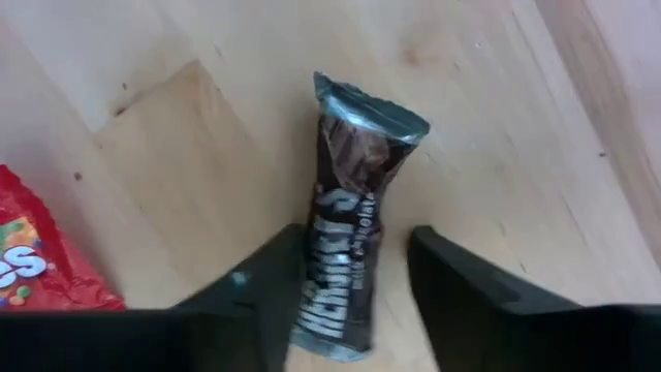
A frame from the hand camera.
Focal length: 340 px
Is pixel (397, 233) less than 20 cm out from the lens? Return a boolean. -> True
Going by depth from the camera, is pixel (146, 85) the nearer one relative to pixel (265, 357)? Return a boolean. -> False
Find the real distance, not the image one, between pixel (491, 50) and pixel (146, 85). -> Around 10.0 cm.
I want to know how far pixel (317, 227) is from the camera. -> Around 9.0 cm.
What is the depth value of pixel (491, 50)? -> Around 9.1 cm.
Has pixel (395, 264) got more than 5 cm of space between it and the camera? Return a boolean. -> True
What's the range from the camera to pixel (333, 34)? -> Around 9.3 cm.
